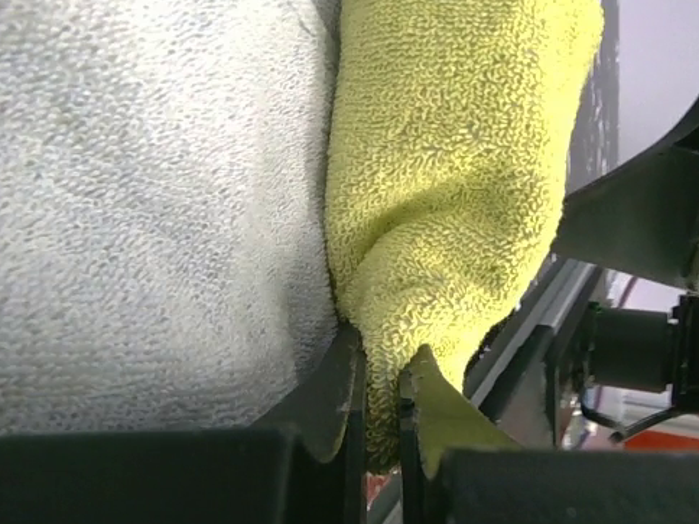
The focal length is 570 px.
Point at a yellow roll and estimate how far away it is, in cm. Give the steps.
Location: (457, 168)
Opposite edges: (326, 188), (561, 208)
Span in the image = √((561 − 326)² + (208 − 188)²) = 236 px
Real span ≈ 5.6 cm
Depth = focal length × real span ÷ span in the image = 570 × 5.6 ÷ 236 = 13.5 cm
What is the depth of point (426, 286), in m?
0.12
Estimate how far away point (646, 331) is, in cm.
41.0
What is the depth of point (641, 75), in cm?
63.2
